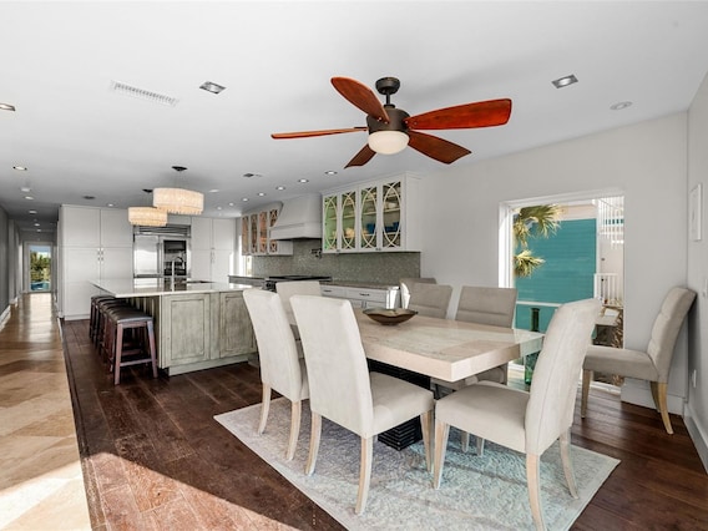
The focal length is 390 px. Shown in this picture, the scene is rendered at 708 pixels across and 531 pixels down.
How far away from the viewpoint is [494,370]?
9.02ft

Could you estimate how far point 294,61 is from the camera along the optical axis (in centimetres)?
217

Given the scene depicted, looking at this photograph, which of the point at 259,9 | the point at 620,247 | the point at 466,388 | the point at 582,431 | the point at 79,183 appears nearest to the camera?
the point at 259,9

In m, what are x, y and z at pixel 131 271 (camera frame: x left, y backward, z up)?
(4.73, -8.35, -0.12)

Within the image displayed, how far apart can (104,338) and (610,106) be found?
18.9 ft

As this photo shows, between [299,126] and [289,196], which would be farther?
[289,196]

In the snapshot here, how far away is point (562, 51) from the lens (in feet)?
6.76

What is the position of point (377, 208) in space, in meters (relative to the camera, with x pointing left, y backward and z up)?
(-0.32, -5.27, 0.77)

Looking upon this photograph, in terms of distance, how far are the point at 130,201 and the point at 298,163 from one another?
14.1 feet

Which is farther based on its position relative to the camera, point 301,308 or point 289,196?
point 289,196

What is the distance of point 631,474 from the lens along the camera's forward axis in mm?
2144

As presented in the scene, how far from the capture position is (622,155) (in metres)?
3.26

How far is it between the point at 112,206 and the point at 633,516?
8915mm

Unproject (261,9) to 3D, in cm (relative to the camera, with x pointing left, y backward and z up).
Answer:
(41, -172, 113)

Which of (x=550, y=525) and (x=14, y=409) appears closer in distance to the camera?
(x=550, y=525)

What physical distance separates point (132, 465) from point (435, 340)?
6.14 ft

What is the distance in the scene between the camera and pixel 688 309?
8.79 ft

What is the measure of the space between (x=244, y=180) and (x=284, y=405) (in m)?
3.31

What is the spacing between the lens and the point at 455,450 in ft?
7.93

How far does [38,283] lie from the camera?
15.0 m

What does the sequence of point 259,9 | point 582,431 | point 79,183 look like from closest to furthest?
1. point 259,9
2. point 582,431
3. point 79,183

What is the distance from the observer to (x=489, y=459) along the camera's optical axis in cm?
231

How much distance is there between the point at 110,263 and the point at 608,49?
29.1ft
